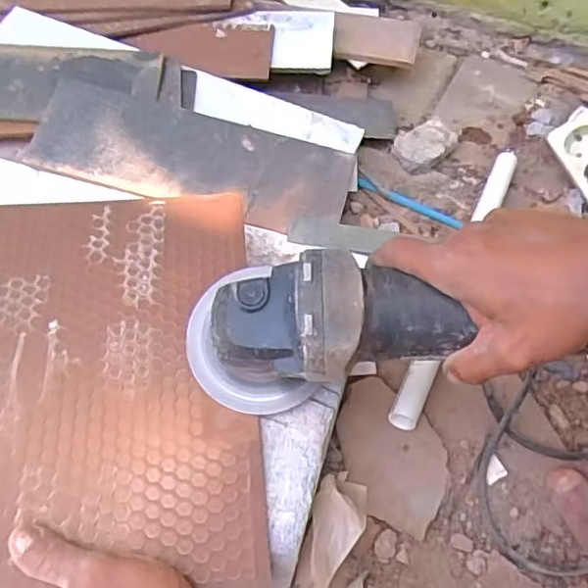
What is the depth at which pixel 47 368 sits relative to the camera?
1.349 feet

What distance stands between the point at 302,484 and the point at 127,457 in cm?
11.0

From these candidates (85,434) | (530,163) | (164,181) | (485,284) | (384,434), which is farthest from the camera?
(530,163)

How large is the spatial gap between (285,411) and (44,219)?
24.1cm

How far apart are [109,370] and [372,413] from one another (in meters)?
0.206

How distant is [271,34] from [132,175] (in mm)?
247

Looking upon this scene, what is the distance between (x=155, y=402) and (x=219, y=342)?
2.81 inches

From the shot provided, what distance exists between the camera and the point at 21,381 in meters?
0.405

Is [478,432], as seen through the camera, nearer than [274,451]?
No

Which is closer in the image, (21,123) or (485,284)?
(485,284)

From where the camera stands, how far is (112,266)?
458 mm

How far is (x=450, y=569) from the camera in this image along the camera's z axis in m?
0.438

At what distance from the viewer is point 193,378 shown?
1.352 feet

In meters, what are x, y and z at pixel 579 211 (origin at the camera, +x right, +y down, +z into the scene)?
(0.290, -0.084, 0.628)

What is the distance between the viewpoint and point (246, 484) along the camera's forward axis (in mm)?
379

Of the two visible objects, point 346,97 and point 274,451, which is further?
point 346,97

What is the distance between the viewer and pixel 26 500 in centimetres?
36.6

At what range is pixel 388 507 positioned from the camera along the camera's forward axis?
1.507ft

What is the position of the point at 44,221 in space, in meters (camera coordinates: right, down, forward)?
(-0.191, -0.055, 0.475)

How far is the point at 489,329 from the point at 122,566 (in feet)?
0.759

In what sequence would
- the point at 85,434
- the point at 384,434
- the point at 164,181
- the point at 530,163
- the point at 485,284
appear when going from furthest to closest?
the point at 530,163
the point at 164,181
the point at 384,434
the point at 85,434
the point at 485,284

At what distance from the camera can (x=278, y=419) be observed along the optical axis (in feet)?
1.336

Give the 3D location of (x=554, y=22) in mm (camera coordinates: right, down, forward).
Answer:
(307, -321, 731)
